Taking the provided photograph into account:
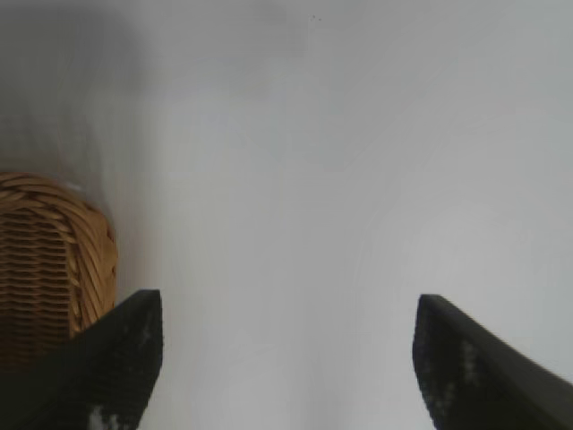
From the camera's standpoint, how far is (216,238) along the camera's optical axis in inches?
11.89

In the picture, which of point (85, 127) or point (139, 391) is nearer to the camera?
point (139, 391)

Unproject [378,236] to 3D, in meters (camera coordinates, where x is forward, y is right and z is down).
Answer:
(0.295, 0.057, 0.021)

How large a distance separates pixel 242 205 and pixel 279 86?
79mm

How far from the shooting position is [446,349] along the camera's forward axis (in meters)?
0.102

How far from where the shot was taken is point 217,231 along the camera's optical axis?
301mm

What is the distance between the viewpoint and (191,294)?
0.310 m

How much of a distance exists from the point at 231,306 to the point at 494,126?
0.665 ft

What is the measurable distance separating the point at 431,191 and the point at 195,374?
202mm

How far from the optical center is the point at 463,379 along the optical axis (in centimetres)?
9.5

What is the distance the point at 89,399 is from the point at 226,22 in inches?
9.63

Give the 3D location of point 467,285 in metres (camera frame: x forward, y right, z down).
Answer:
(0.298, 0.115, 0.053)

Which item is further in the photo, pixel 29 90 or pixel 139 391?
pixel 29 90

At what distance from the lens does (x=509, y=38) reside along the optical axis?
0.271 metres

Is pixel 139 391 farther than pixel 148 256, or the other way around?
pixel 148 256

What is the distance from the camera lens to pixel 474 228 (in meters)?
0.291

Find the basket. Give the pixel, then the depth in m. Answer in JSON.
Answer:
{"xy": [54, 270], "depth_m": 0.303}

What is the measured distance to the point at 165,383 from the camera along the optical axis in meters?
0.324
